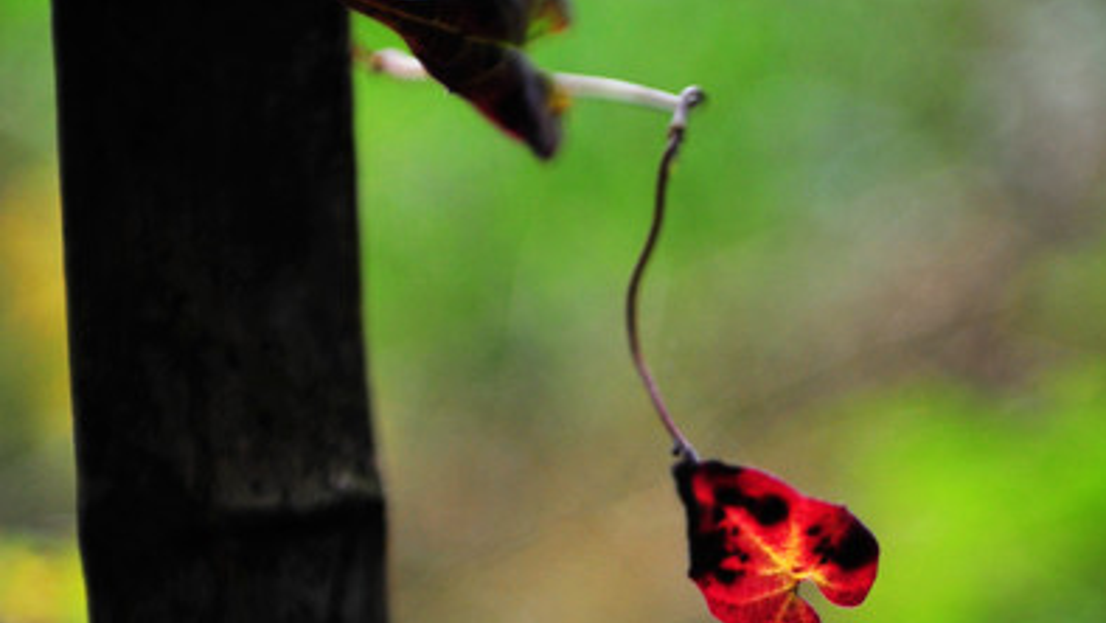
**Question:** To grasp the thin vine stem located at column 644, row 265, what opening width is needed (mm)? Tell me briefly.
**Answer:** Somewhere near 2 mm.

